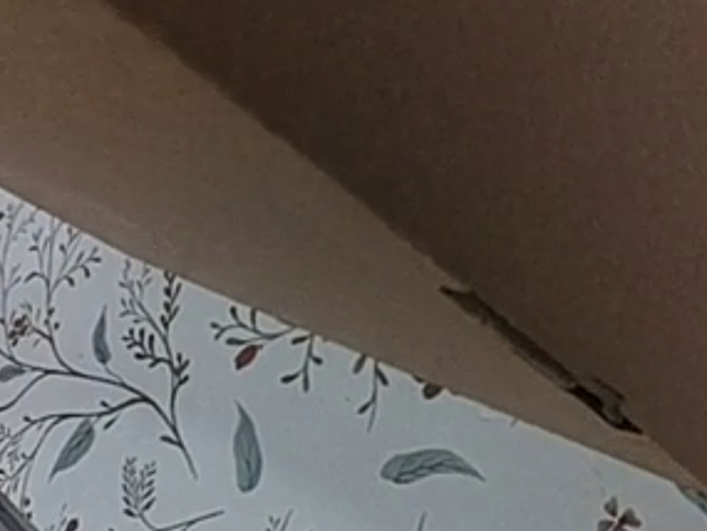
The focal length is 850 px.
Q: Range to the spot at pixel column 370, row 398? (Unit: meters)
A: 0.245 meters.
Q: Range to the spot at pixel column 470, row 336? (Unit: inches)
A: Approximately 4.5 inches.
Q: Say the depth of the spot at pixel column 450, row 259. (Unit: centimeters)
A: Approximately 8.6 centimeters.
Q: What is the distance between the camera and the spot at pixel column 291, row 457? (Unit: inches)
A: 10.0 inches from the camera.
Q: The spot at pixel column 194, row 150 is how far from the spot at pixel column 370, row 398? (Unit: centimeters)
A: That's roughly 16.9 centimeters.
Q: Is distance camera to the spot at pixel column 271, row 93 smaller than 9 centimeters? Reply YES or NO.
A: YES
